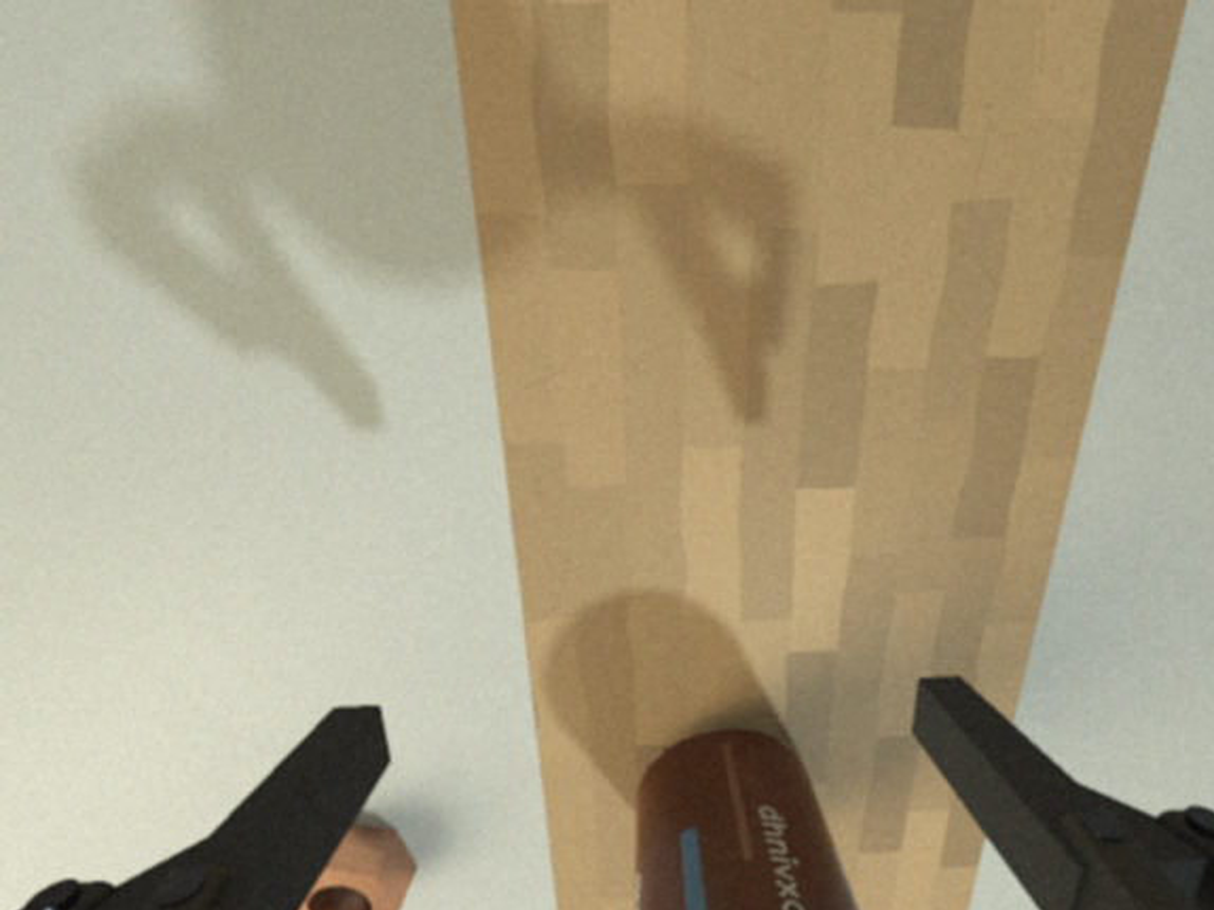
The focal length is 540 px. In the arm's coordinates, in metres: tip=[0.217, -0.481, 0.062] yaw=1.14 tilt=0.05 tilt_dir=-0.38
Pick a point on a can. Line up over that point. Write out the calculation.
Can: pixel (743, 889)
Going straight down, the gripper lands at: (650, 551)
Error right in the image: about 0.024 m
Error up in the image: about -0.076 m
Image right, in the arm's axes = (cos(yaw), sin(yaw)) = (cos(1.14), sin(1.14)) = (0.418, 0.909)
Image up, in the arm's axes = (-sin(yaw), cos(yaw)) = (-0.909, 0.418)
Move = error right * image right + error up * image up = 0.024 * (0.418, 0.909) + (-0.076) * (-0.909, 0.418) = (0.079, -0.010) m
New position = tip + move = (0.217, -0.481) + (0.079, -0.010) = (0.296, -0.491) m
Length of the move = sqrt(0.079^2 + (-0.010)^2) = 0.080 m
Lined up before moving (within 0.02 m)? 0.080 >= 0.02, so no
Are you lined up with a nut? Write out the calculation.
Nut: pixel (366, 870)
Going straight down, the gripper lands at: (650, 551)
Error right in the image: about -0.113 m
Error up in the image: about -0.122 m
Image right, in the arm's axes = (cos(yaw), sin(yaw)) = (cos(1.14), sin(1.14)) = (0.418, 0.909)
Image up, in the arm's axes = (-sin(yaw), cos(yaw)) = (-0.909, 0.418)
Move = error right * image right + error up * image up = -0.113 * (0.418, 0.909) + (-0.122) * (-0.909, 0.418) = (0.064, -0.154) m
New position = tip + move = (0.217, -0.481) + (0.064, -0.154) = (0.281, -0.635) m
Length of the move = sqrt(0.064^2 + (-0.154)^2) = 0.167 m
Lined up (within 0.02 m)? 0.167 >= 0.02, so no
